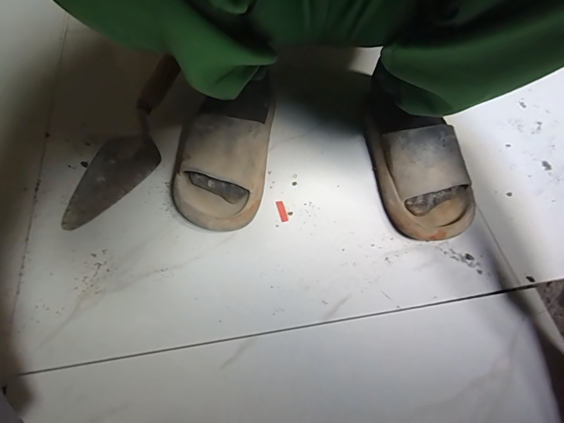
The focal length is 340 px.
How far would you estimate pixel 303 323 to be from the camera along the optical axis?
1.316ft

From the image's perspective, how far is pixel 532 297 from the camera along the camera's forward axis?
42.4 centimetres

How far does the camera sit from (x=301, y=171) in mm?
507

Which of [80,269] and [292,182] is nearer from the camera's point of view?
[80,269]

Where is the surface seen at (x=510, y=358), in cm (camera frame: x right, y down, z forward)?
(25.7, 16.6, 38.3)

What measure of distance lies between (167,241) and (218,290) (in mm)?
95

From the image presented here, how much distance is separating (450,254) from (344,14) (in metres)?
0.330

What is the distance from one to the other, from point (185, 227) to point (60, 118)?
0.963ft

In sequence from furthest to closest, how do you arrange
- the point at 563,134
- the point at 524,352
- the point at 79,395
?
the point at 563,134 → the point at 524,352 → the point at 79,395

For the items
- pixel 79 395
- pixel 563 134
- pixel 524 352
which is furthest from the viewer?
pixel 563 134

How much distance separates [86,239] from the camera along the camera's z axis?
0.440 m

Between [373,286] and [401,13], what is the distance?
300 millimetres

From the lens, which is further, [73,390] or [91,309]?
[91,309]

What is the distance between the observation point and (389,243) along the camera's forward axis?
0.456 metres

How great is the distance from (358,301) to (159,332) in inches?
9.30

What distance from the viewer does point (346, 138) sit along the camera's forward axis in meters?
0.547

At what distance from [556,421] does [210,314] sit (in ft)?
1.272

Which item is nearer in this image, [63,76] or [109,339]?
[109,339]

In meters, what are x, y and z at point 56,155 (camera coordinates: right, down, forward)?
(-0.331, -0.083, 0.500)

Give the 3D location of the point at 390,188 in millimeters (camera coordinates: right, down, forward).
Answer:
(148, -31, 466)

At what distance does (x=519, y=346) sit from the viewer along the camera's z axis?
1.278 ft

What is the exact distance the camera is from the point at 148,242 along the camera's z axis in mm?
440

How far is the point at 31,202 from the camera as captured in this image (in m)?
0.462
